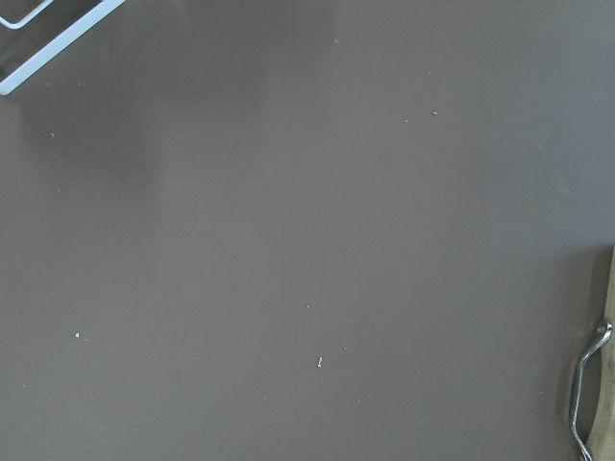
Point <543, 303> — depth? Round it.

roughly 13 in

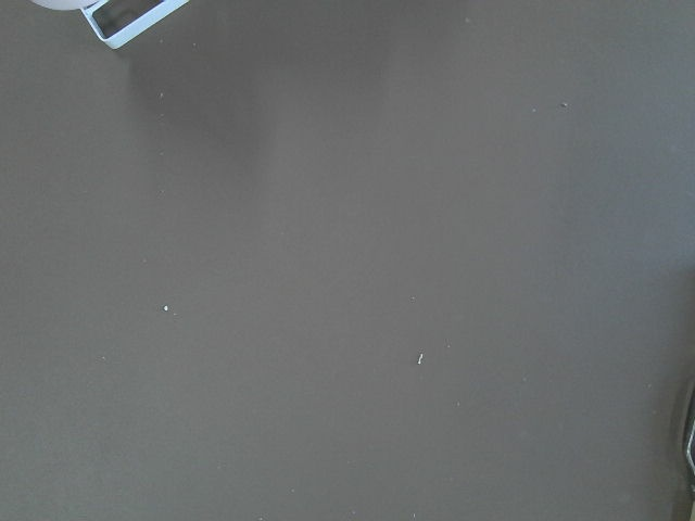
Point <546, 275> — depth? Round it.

roughly 14 in

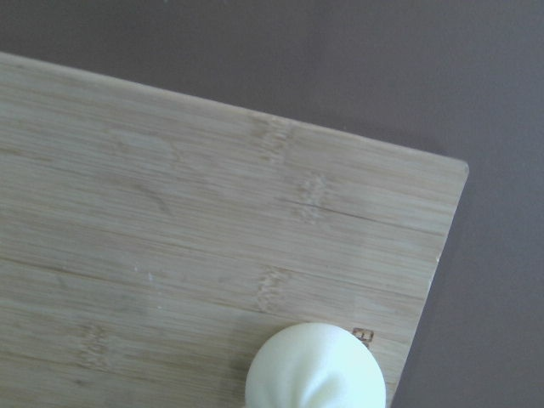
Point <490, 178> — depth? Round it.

roughly 7 in

